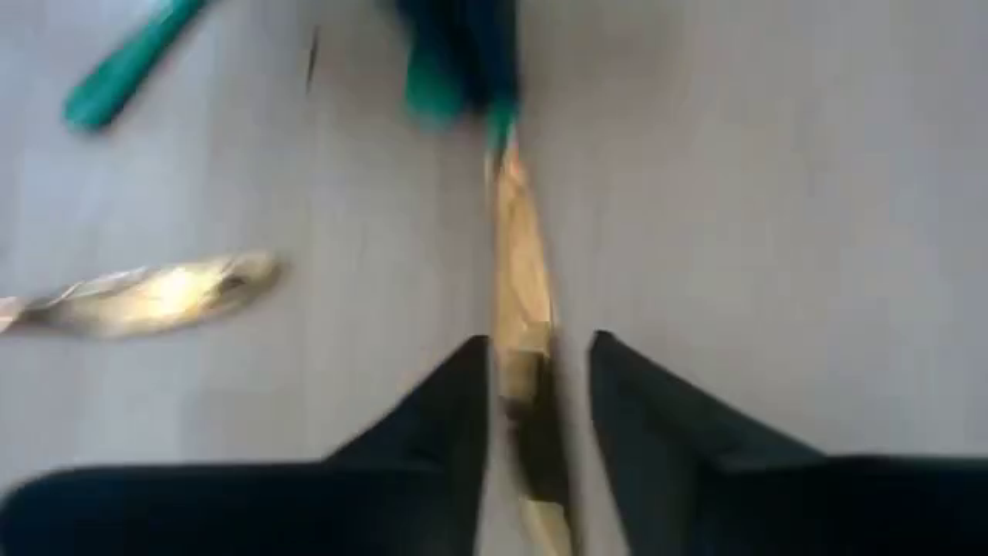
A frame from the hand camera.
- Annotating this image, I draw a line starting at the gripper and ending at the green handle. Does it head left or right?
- Left
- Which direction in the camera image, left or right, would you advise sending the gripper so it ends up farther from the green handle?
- Right
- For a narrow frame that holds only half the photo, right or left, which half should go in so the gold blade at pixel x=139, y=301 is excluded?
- Right
